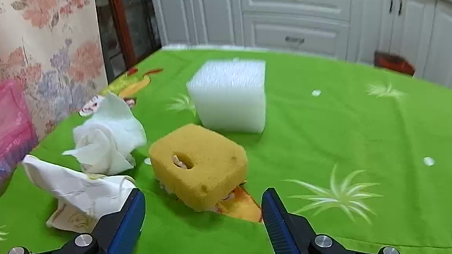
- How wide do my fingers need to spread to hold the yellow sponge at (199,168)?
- about 5.7 cm
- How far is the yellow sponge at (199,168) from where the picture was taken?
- about 16.1 cm
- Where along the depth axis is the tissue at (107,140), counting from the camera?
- about 17.3 cm
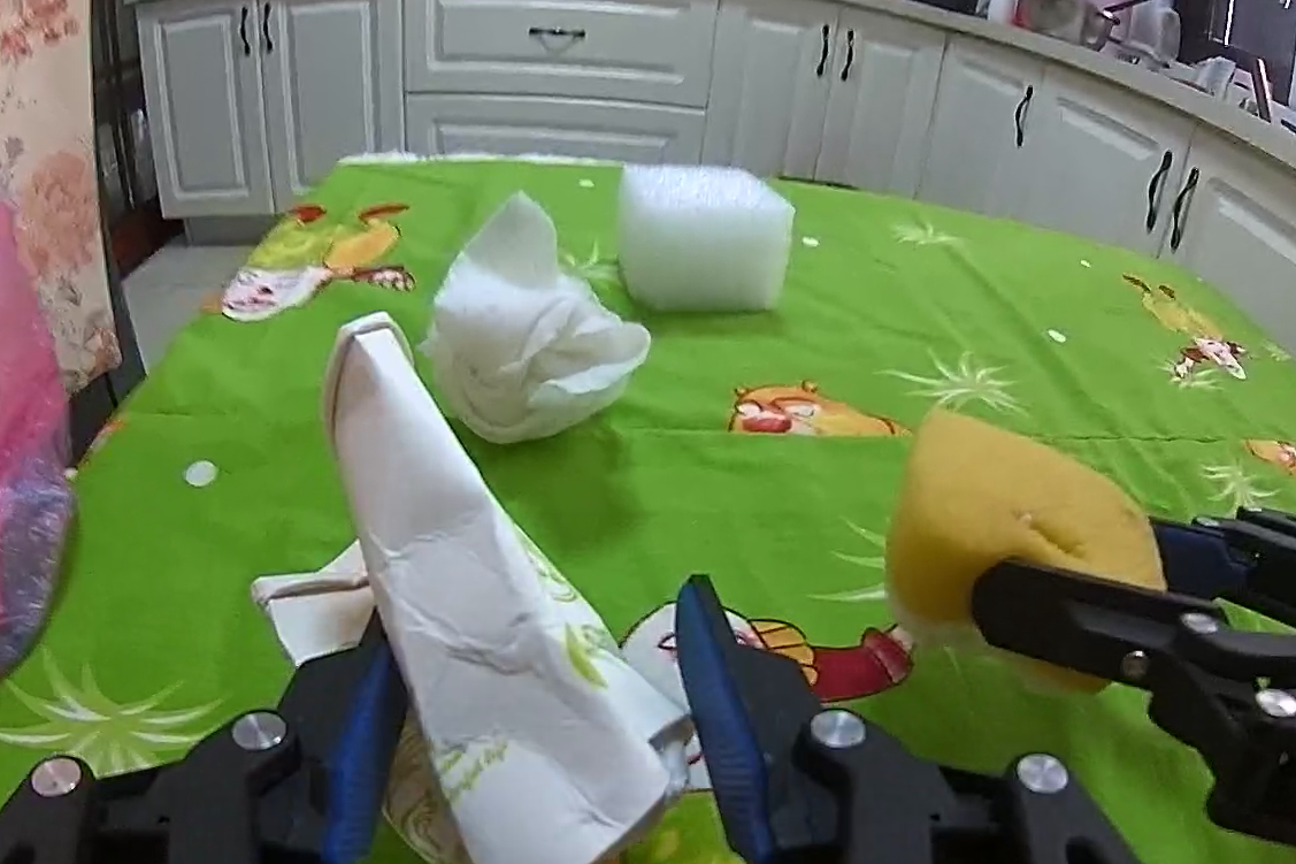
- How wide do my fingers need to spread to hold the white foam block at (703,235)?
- about 7.7 cm
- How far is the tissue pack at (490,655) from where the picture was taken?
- about 9.1 cm
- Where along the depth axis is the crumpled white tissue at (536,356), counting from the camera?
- about 19.9 cm
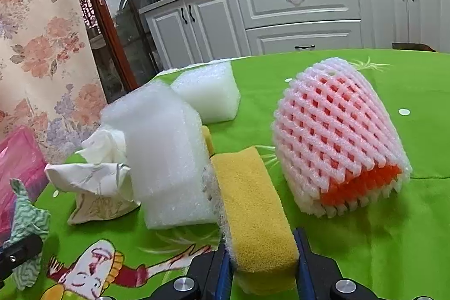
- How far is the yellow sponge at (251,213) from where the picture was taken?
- about 10.4 cm
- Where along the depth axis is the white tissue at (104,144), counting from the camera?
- about 22.2 cm
